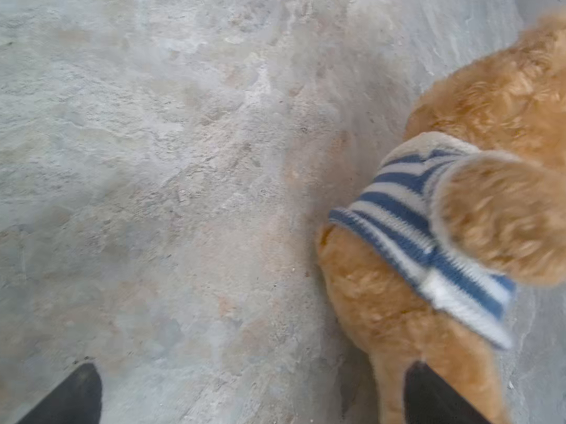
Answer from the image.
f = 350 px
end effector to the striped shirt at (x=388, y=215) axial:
10.3 centimetres.
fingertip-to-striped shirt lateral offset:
7.9 centimetres right.
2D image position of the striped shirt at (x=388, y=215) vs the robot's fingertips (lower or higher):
Higher.
